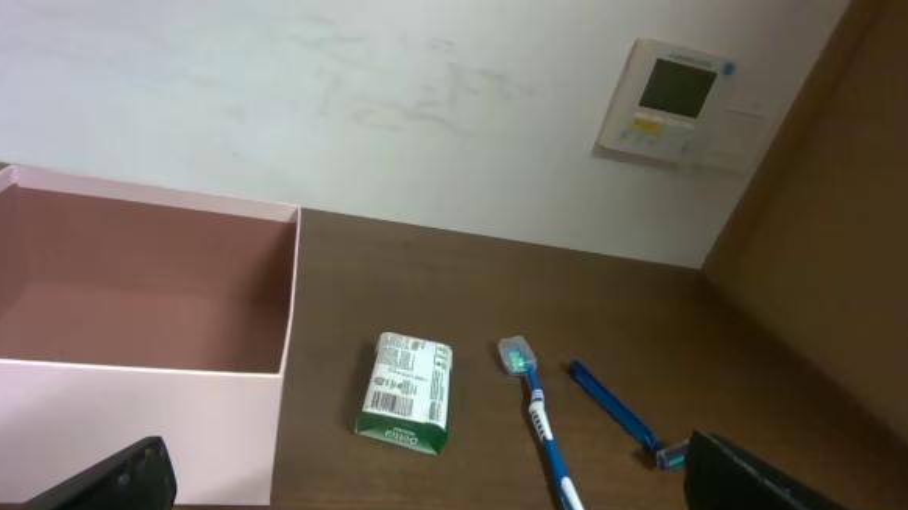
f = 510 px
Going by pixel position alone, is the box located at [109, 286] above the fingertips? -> Yes
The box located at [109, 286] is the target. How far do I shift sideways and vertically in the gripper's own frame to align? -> 0.241 meters to the left; 0.097 meters down
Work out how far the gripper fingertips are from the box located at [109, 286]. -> About 0.384 meters
